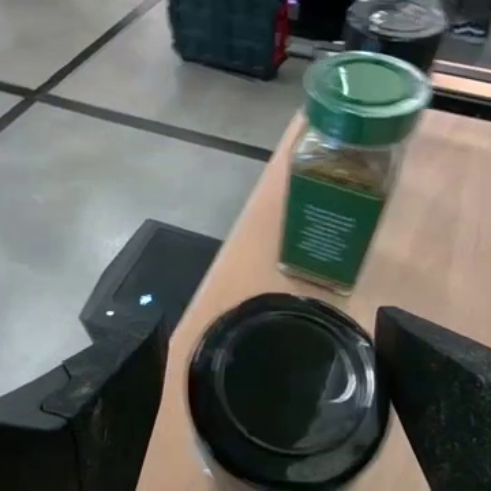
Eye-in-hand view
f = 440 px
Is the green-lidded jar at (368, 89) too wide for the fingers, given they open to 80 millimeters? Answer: nope
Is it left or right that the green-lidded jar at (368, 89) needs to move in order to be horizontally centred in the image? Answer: left
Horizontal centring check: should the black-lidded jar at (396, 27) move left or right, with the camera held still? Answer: left
